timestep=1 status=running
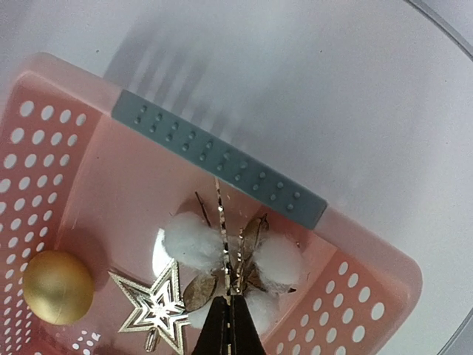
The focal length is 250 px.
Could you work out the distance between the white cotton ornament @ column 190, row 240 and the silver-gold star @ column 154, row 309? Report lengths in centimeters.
~7.4 cm
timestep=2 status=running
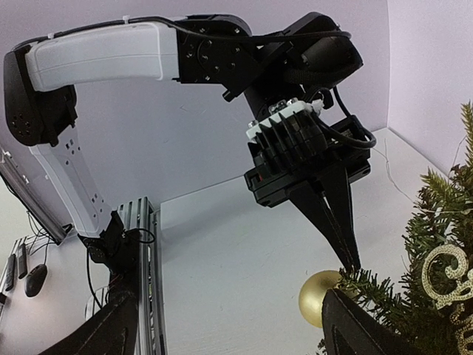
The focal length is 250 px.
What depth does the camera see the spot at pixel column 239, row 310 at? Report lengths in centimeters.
It's roughly 39.3 cm from the lens.
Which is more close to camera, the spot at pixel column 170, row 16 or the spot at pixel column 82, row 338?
the spot at pixel column 82, row 338
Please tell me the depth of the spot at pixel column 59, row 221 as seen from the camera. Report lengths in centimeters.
The camera is 63.2 cm from the spot at pixel column 59, row 221.
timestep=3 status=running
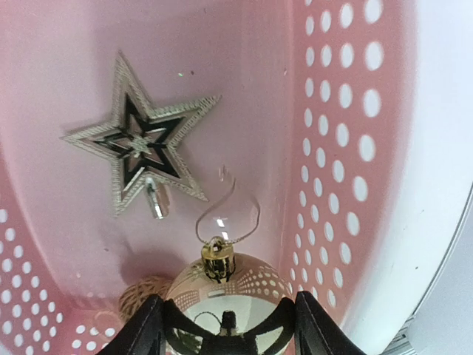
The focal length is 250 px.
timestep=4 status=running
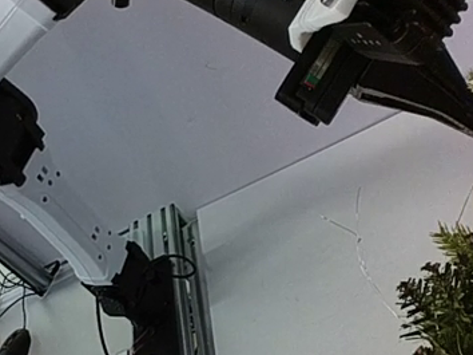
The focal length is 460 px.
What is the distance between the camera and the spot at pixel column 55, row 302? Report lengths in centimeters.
79.4 cm.
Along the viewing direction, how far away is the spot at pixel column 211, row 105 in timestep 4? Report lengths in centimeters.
The camera is 67.3 cm from the spot at pixel column 211, row 105 in timestep 4.
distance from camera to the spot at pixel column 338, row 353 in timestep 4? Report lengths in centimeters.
I'd estimate 51.5 cm.
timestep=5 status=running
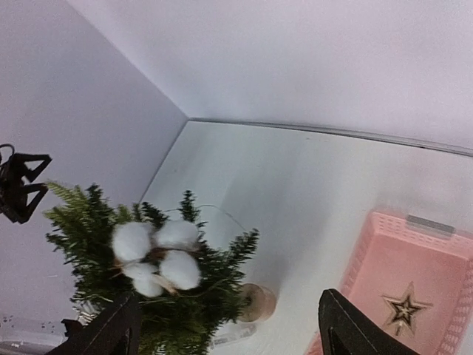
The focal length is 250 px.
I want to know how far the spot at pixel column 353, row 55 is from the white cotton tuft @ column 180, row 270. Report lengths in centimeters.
Around 40.6 cm.
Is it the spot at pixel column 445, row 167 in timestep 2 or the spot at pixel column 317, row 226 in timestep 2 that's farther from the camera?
The spot at pixel column 445, row 167 in timestep 2 is deeper.
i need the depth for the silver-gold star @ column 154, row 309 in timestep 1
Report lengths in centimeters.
Maybe 17.2 cm.
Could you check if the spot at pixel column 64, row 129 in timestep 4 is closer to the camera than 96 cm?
Yes.
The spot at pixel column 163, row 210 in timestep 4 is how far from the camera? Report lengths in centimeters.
79.1 cm, roughly.
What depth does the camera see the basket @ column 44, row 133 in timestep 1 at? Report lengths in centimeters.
It's 11.6 cm away.
